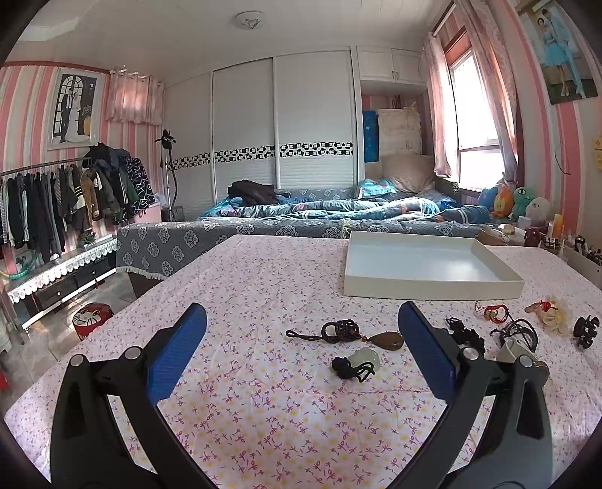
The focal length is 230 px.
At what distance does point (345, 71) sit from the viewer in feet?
7.506

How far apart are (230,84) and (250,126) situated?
74.9cm

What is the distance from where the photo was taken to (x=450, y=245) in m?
0.476

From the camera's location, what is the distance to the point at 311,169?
2.750 m

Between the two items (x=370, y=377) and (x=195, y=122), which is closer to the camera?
(x=370, y=377)

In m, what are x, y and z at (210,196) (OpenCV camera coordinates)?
(-1.291, -0.605, 3.120)

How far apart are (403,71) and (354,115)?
93.0cm

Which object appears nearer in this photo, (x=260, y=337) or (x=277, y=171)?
(x=260, y=337)

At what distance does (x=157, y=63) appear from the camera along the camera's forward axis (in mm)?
2105

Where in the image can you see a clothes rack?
(57, 196)

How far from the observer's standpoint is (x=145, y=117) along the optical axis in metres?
2.512

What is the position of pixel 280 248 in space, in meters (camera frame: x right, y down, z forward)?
(-0.048, 0.022, 0.540)

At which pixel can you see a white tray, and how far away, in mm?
(433,288), 295 mm

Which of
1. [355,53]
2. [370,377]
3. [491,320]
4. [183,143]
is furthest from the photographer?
[183,143]

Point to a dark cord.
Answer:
[345, 331]

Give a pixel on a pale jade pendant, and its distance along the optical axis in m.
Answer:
(363, 357), 0.205 m

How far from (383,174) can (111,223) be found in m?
3.395

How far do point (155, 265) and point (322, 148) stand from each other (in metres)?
2.267

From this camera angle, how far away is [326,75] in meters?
2.352

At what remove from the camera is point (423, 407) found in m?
0.140

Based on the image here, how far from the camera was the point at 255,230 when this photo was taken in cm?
91.9
